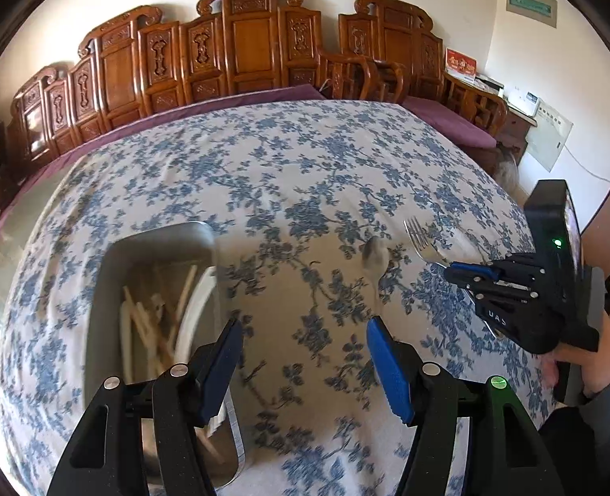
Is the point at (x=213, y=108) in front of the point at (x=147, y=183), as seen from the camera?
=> no
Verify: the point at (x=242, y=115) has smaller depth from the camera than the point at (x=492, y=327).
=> no
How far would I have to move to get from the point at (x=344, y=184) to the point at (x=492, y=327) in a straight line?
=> 25.9 cm
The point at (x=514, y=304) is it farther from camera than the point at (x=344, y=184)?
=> no
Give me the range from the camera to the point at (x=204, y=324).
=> 19.8 cm
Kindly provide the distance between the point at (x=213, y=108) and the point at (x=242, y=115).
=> 52.0 cm
